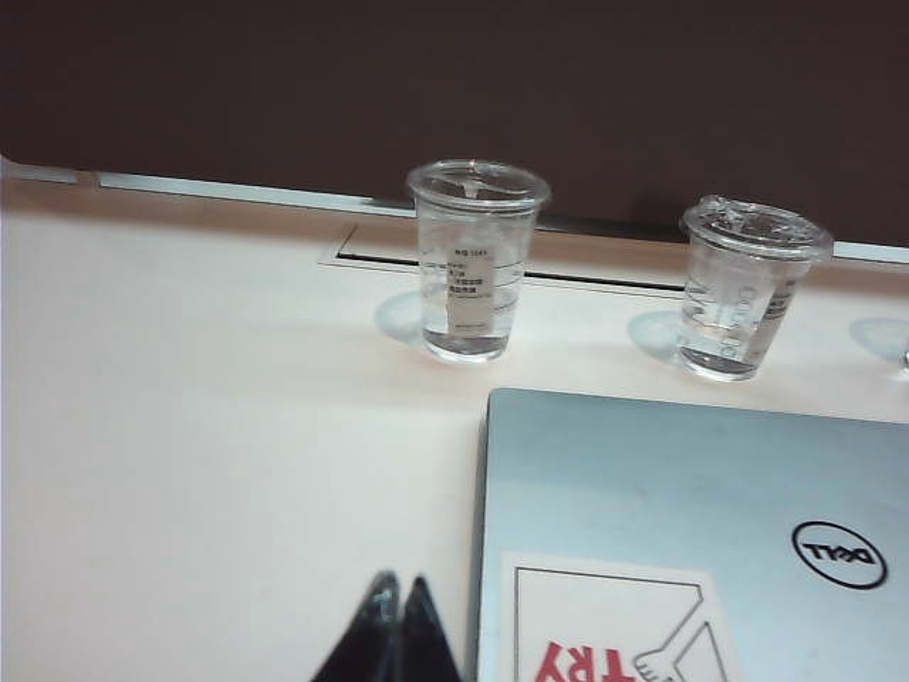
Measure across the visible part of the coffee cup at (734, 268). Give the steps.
Real size ≈ 12.0 cm
Edge pixels: (680, 354), (775, 207)
Apparent size = √((775 - 680)² + (354 - 207)²) = 175 px
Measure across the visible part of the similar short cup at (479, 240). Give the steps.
Real size ≈ 13.8 cm
Edge pixels: (479, 161), (479, 360)
Apparent size = 360 - 161 = 199 px
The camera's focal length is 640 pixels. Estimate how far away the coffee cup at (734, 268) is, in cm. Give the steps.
Distance from the camera = focal length · real size / apparent size = 640 · 12.0 / 175 = 43.9 cm
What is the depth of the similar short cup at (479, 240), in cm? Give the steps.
Distance from the camera = focal length · real size / apparent size = 640 · 13.8 / 199 = 44.4 cm
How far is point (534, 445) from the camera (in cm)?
34.8
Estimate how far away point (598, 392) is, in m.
0.436
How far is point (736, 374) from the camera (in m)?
0.463
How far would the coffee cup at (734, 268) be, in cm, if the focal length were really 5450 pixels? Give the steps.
Distance from the camera = focal length · real size / apparent size = 5450 · 12.0 / 175 = 373.7 cm
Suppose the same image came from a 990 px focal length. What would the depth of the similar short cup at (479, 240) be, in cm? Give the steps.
Distance from the camera = focal length · real size / apparent size = 990 · 13.8 / 199 = 68.7 cm
